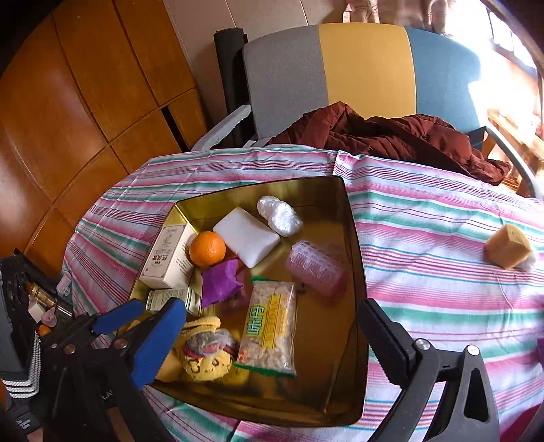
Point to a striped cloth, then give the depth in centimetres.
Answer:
[425, 272], 20.2 cm
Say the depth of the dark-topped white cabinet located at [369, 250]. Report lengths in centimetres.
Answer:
I can't find the dark-topped white cabinet in this picture.
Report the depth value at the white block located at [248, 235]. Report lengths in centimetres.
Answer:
The range from the camera to the white block located at [248, 235] is 28.1 cm.
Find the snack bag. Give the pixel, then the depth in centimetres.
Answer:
[269, 333], 18.1 cm
